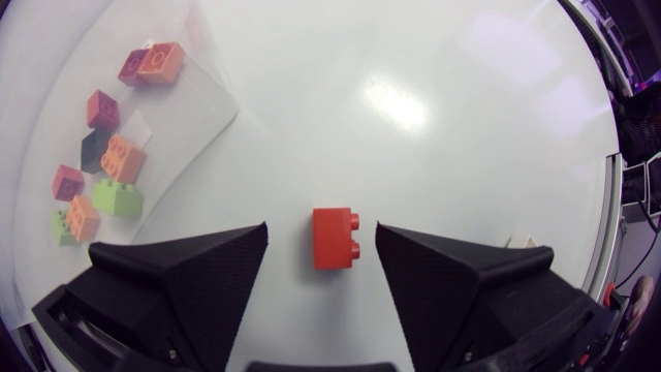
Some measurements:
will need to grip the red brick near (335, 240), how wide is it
About 0.020m across.
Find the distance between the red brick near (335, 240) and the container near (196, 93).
Just about 0.151m.
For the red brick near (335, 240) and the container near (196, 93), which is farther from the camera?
The container sits farther back.
